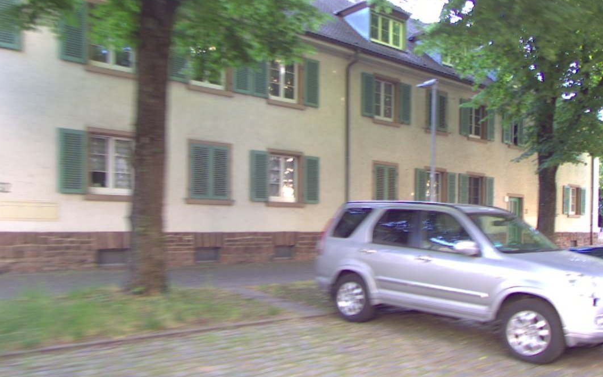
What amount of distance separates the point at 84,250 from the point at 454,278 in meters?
8.95

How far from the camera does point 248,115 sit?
15529mm

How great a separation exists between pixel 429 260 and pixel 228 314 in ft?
9.19

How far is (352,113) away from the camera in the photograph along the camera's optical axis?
18046 millimetres

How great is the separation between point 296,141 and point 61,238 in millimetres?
7069

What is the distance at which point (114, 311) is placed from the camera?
6.84 m

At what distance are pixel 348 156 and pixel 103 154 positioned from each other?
24.7ft

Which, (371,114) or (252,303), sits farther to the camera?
(371,114)

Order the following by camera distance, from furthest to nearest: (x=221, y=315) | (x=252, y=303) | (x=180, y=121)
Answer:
(x=180, y=121)
(x=252, y=303)
(x=221, y=315)

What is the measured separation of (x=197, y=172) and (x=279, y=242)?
125 inches

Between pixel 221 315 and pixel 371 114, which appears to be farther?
pixel 371 114

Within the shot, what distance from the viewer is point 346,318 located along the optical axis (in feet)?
25.6

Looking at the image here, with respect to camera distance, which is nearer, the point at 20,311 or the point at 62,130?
the point at 20,311

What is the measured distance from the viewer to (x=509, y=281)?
5999mm

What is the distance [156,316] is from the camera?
6883 mm

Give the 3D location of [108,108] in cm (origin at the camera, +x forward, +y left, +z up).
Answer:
(1312, 439, 176)

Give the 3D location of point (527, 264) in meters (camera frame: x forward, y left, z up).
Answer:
(5.90, -2.40, -0.78)

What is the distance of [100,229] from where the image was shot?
1282 cm

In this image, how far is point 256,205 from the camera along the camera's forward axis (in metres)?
15.6

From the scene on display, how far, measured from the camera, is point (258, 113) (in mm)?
15743

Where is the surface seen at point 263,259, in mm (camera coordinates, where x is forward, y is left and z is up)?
(15562, 1056, -1907)

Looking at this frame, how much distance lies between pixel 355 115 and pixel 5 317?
43.2ft

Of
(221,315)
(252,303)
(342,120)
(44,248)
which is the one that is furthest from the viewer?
(342,120)
